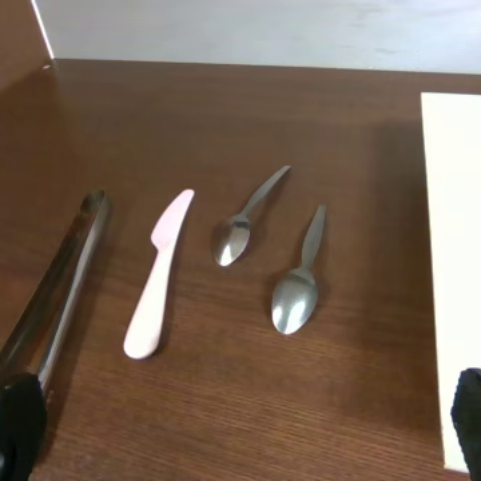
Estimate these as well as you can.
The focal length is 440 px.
The large metal spoon at (294, 298), left of the hand or right of it?
right

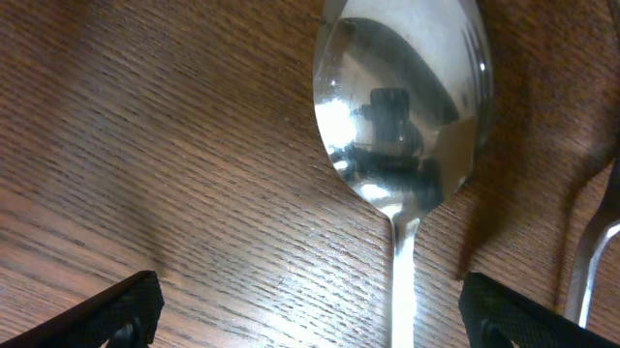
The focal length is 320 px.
The large metal spoon at (403, 81), left of the hand or right of it?
right

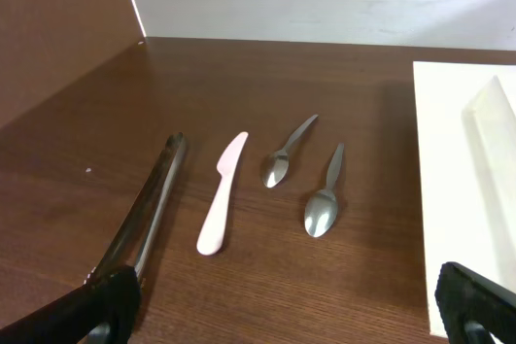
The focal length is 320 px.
The large metal spoon at (277, 160), left of the hand or right of it?
left

